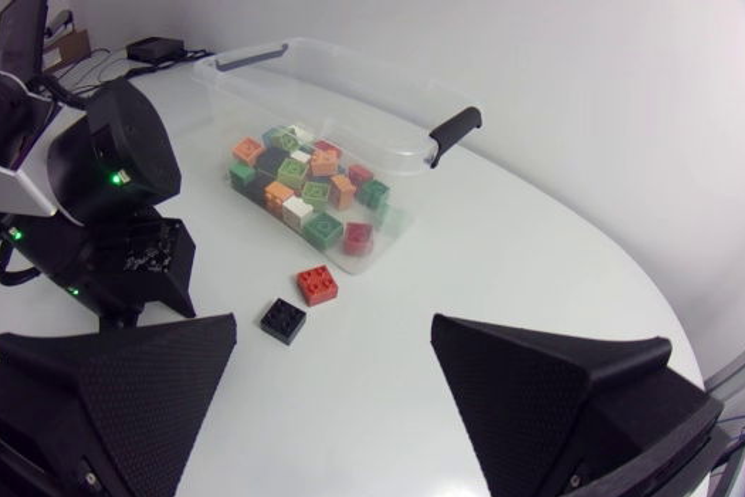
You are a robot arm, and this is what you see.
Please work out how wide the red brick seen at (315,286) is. 3.7cm
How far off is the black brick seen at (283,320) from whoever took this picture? 28.9cm
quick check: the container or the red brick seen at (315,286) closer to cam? the red brick
